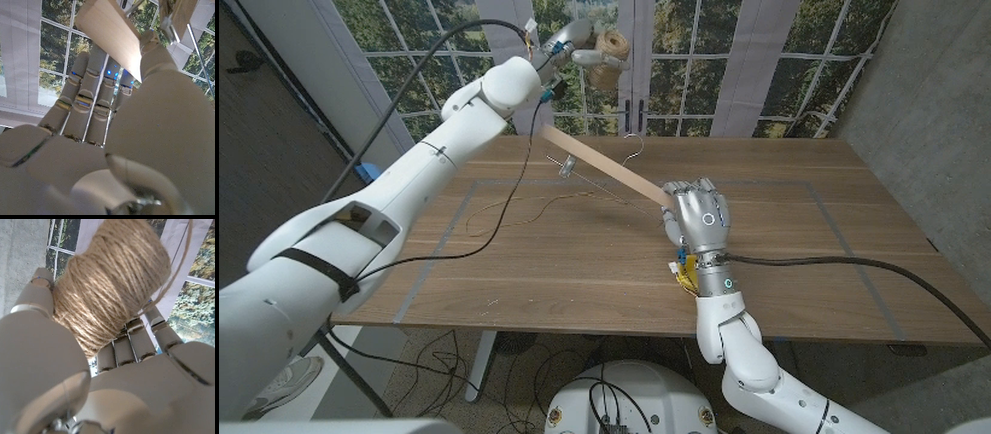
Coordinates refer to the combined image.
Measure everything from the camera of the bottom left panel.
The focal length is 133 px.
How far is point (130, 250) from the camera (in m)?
0.083
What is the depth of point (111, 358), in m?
0.115
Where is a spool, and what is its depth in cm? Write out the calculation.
Pixel: (111, 279)
Endpoints: (78, 254), (139, 309)
Size in the image = √((139 − 78)² + (309 − 254)²) = 82 px
Actual size ≈ 5.7 cm
Distance from the camera = focal length × actual size ÷ size in the image = 133 × 5.7 ÷ 82 = 9.2 cm
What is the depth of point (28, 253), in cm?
76.6
